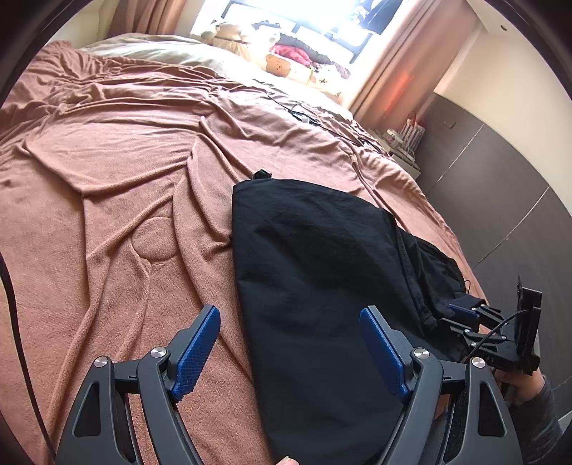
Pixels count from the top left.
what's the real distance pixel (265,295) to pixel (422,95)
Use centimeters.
~208.9cm
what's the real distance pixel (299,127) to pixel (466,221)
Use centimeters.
~137.4cm
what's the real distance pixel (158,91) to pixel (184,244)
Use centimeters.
~45.4cm
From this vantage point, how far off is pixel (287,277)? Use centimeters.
~18.5cm
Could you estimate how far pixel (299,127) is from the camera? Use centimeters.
~47.4cm
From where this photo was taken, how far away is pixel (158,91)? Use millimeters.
~352mm
